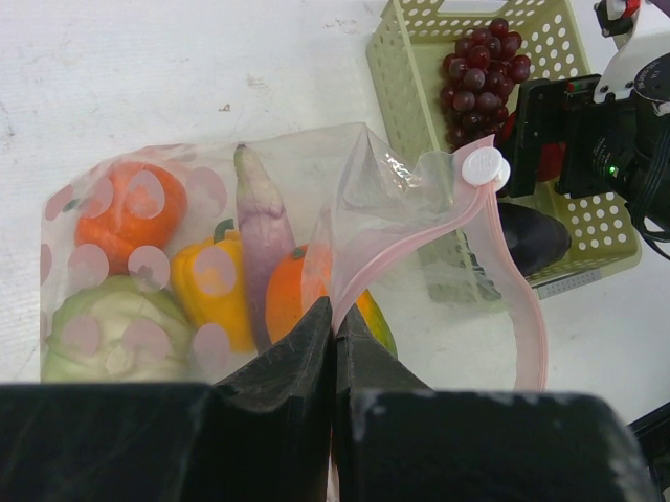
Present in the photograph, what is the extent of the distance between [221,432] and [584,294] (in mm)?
558

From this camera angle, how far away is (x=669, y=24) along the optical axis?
10.79 inches

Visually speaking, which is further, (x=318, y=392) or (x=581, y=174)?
(x=581, y=174)

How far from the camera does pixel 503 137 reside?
0.409m

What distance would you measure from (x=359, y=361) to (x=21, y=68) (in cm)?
39.6

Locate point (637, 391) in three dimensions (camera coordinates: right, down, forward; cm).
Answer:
(35.7, 16.6, 51.3)

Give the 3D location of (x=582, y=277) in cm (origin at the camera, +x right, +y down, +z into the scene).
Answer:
(23.7, 2.5, 42.1)

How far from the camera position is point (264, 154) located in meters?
0.400

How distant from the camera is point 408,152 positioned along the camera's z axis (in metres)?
0.424

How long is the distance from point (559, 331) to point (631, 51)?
0.989 feet

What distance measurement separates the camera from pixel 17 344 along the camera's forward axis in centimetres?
32.7

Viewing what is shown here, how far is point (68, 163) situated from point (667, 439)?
67.5 cm

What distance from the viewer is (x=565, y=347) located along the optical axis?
488 mm

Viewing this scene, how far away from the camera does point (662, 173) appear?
0.839ft

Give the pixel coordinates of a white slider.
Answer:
[485, 166]

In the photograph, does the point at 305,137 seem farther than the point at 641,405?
No

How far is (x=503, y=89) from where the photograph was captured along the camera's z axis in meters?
0.438

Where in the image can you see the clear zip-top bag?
[227,231]

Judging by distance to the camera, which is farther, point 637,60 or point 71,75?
point 71,75
